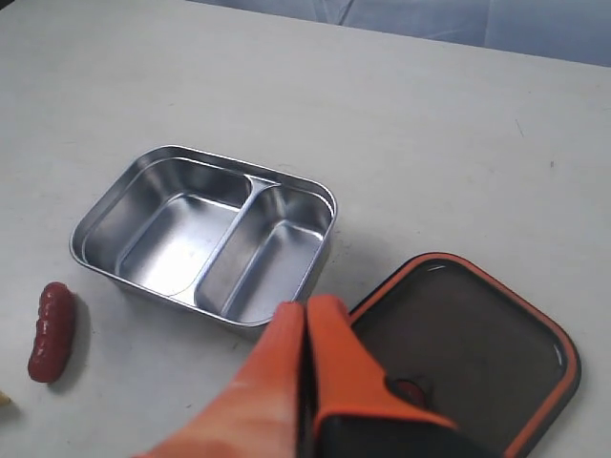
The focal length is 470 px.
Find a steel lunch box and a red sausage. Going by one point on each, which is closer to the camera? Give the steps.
Steel lunch box: at (205, 234), depth ≈ 47.2 cm
Red sausage: at (52, 330), depth ≈ 40.2 cm
Compare the depths: 40.2 < 47.2
Answer: red sausage
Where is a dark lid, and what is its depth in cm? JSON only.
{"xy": [468, 348], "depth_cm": 36.8}
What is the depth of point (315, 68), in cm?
62.7
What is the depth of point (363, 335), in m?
0.385
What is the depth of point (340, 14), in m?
0.745
